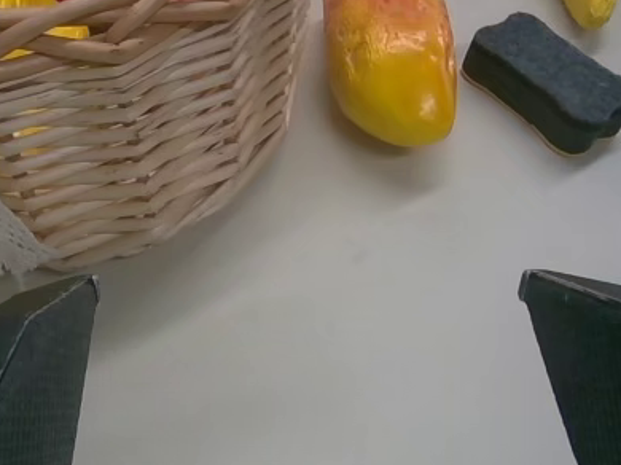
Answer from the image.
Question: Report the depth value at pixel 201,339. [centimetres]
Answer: 22

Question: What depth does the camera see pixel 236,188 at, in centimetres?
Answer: 23

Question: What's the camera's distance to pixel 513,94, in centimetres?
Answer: 30

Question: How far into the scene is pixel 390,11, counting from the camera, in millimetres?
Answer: 267

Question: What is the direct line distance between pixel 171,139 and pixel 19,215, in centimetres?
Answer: 5

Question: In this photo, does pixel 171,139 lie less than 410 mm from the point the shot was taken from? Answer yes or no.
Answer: Yes.

